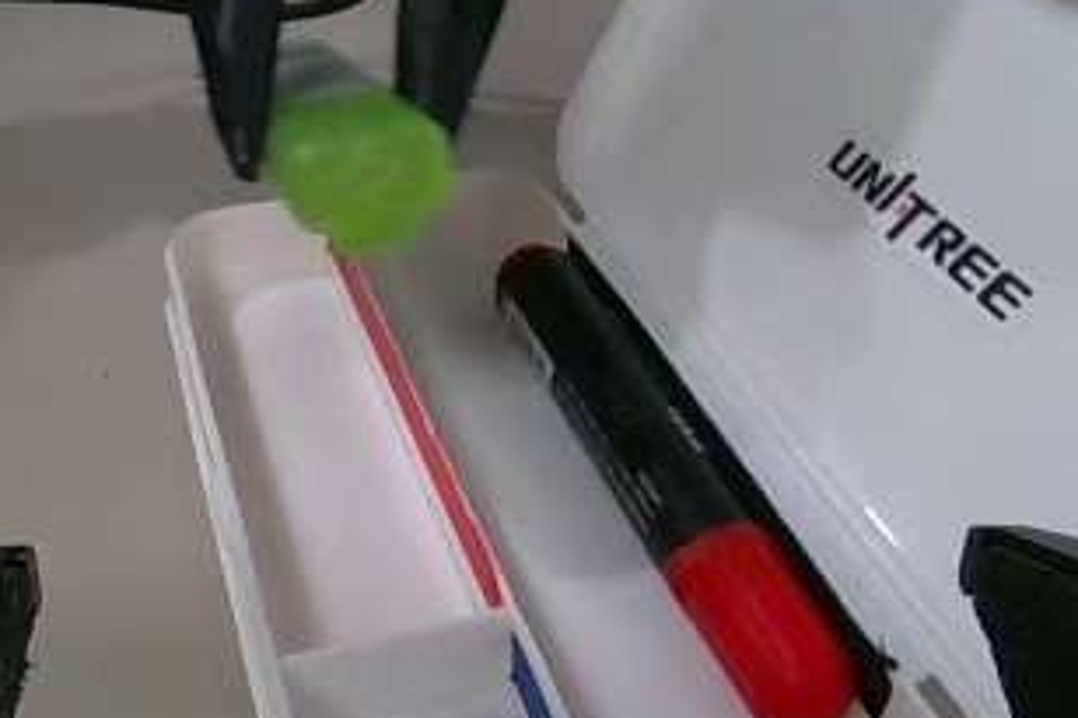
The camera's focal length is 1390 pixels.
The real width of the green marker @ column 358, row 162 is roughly 3.4 cm.
